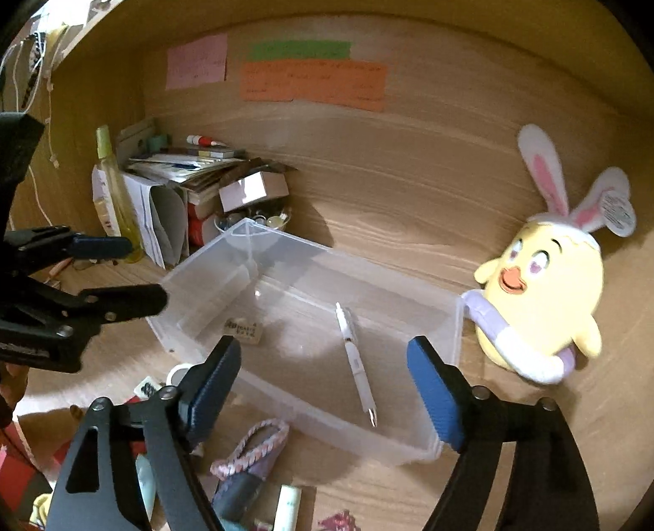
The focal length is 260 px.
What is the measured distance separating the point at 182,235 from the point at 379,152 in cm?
29.2

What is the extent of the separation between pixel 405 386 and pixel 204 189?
13.38 inches

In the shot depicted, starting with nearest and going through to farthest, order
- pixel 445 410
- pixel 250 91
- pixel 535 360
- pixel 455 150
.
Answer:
1. pixel 445 410
2. pixel 535 360
3. pixel 455 150
4. pixel 250 91

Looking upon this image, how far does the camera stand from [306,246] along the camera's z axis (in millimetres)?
275

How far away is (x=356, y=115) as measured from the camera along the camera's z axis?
0.284 meters

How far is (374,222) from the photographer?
35.9 centimetres

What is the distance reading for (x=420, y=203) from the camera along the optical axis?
0.320 meters

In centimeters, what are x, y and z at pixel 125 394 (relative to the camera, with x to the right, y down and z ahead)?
(-20.3, 12.8, 17.7)

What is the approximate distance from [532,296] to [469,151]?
0.595ft

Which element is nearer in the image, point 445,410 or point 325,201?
point 445,410

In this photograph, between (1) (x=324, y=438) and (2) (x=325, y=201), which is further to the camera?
(2) (x=325, y=201)

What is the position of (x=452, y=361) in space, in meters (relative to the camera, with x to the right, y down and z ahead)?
(0.096, 0.072, 0.172)

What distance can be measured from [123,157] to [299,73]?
0.314 meters

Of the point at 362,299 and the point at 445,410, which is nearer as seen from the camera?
the point at 445,410

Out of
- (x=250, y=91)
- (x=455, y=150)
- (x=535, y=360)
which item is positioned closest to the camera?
(x=535, y=360)

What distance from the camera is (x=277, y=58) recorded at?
0.264 meters

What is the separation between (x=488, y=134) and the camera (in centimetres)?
23.4

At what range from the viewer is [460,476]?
0.039 meters

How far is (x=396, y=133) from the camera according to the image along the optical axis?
0.281 meters

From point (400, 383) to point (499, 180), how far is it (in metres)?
0.265

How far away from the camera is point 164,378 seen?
0.667ft

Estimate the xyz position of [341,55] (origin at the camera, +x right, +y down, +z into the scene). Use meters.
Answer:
(0.020, -0.258, 0.242)

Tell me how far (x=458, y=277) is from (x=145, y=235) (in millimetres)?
465
